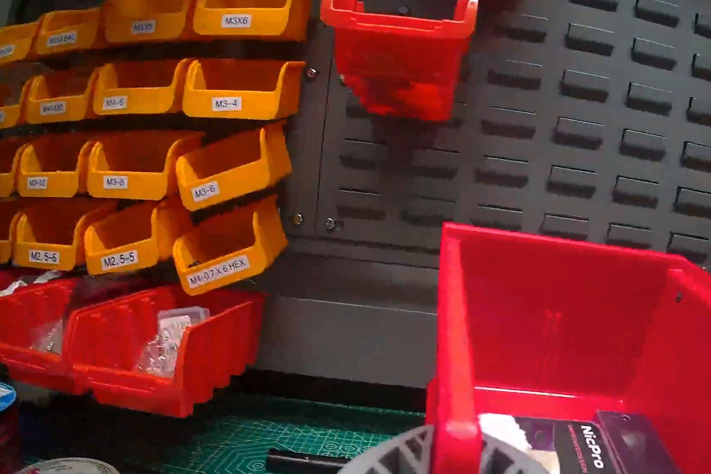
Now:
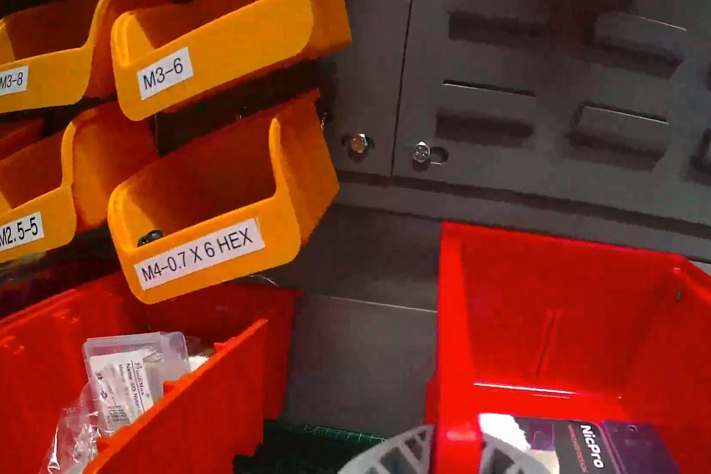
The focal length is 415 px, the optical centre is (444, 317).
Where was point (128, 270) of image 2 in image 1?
[182, 279]
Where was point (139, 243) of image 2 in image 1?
[188, 266]
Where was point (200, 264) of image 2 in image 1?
[220, 275]
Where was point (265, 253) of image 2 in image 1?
[250, 270]
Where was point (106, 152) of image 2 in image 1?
[171, 223]
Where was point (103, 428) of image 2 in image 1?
[165, 354]
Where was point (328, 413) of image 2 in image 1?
[280, 363]
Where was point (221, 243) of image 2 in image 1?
[230, 265]
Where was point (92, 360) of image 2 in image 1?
[162, 321]
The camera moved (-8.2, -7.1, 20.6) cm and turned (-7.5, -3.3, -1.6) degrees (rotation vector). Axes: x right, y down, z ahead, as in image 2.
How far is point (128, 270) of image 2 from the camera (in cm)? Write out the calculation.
Same point in image 1: (182, 279)
Lens distortion: too large to triangulate
Depth by eye ≈ 16.8 cm
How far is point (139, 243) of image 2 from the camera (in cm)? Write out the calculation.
Same point in image 1: (188, 266)
Lens distortion: too large to triangulate
Depth by eye ≈ 17.0 cm
